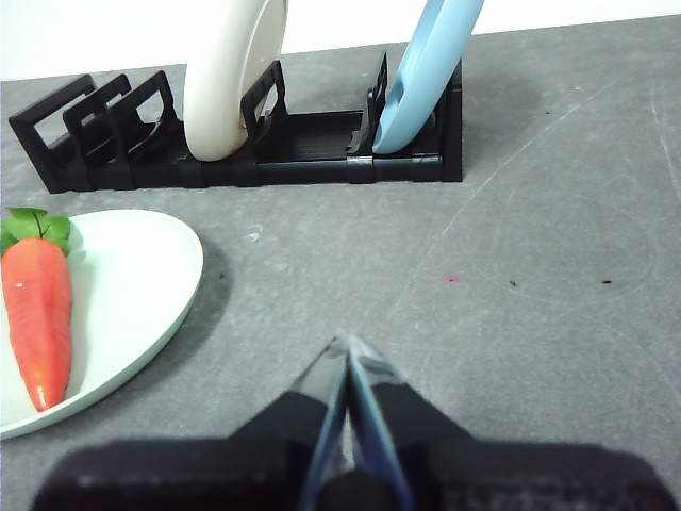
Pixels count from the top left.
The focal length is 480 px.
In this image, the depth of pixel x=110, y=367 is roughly 28.2 cm.
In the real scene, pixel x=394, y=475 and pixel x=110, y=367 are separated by 25.5 cm, point to point.
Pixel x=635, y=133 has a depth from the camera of 41.2 cm.
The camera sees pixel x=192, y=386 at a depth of 26.6 cm.
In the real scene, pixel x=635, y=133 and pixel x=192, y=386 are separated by 40.3 cm, point to point.
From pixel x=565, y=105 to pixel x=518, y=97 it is 5.1 cm.
